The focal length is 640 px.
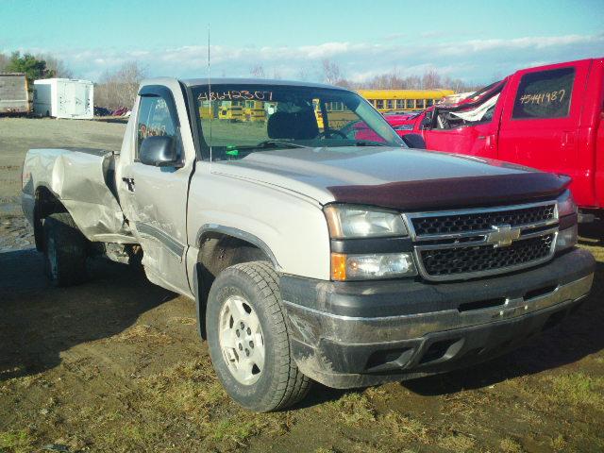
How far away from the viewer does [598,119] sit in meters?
6.34

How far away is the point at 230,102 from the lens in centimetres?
443

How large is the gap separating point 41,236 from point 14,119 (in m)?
39.8

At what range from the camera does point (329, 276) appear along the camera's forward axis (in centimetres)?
286

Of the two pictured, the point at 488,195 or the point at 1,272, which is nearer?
the point at 488,195

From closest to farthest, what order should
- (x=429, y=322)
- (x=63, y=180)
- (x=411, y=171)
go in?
1. (x=429, y=322)
2. (x=411, y=171)
3. (x=63, y=180)

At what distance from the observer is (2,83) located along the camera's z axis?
43.5 meters

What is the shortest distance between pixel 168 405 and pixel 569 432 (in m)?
2.11

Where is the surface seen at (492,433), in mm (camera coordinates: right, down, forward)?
(949, 1033, 3207)

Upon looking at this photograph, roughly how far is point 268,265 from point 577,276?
5.33 ft

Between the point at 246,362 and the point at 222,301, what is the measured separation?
1.16 feet

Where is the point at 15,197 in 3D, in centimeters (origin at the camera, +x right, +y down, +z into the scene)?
(-519, -52, 1165)

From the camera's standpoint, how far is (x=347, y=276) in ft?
9.33

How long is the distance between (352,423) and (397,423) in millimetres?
233

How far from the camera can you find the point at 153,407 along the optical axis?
11.7ft

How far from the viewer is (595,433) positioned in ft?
10.4

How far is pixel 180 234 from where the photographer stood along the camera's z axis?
4023mm

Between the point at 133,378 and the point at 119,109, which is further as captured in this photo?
the point at 119,109

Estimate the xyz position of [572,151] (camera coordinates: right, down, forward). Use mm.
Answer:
(2716, -754, 6457)

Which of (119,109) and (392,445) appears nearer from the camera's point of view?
(392,445)

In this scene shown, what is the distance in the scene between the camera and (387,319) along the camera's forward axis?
2771 millimetres

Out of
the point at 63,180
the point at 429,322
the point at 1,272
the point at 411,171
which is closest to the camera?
the point at 429,322

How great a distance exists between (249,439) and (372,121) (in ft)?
8.55
